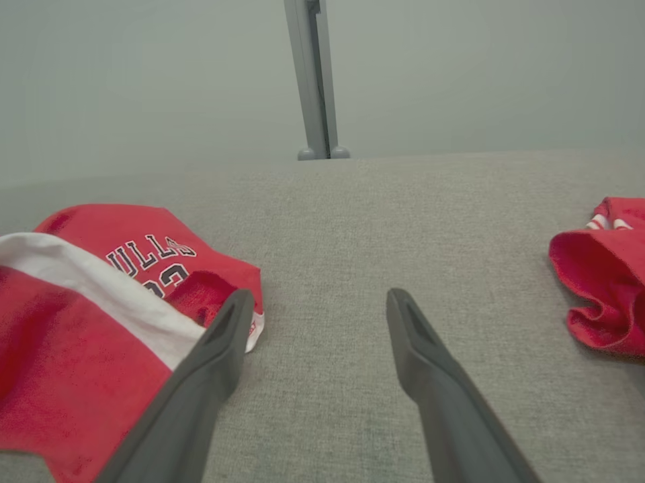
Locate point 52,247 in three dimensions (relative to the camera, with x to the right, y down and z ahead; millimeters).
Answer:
(-137, 3, 162)

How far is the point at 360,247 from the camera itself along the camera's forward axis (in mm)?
247

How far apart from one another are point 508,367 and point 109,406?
19.7 centimetres

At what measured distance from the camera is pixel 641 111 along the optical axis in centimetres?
58.9

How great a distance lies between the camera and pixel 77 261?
164 mm

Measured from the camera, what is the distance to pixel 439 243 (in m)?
0.241

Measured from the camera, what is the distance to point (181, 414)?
0.201 ft

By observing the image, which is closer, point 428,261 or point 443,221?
point 428,261

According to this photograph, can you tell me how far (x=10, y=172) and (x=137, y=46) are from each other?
584mm

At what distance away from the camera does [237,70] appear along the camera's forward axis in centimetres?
64.8

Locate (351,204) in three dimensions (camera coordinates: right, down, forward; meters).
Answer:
(0.025, -0.032, 0.297)

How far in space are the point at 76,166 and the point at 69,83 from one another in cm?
22.1

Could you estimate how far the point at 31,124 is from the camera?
771 millimetres

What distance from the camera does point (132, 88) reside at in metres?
0.692

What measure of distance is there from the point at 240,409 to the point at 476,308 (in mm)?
143

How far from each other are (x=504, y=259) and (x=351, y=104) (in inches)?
20.45

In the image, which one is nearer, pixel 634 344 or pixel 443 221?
pixel 634 344

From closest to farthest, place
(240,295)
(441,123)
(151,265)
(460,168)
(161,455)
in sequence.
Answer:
(161,455) < (240,295) < (151,265) < (460,168) < (441,123)

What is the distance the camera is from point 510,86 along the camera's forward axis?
23.57 inches

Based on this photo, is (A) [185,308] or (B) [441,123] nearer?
(A) [185,308]

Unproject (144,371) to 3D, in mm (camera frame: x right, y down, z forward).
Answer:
(-90, 65, 159)

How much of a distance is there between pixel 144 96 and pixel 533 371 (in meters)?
0.808

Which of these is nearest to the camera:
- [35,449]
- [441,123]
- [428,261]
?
[35,449]
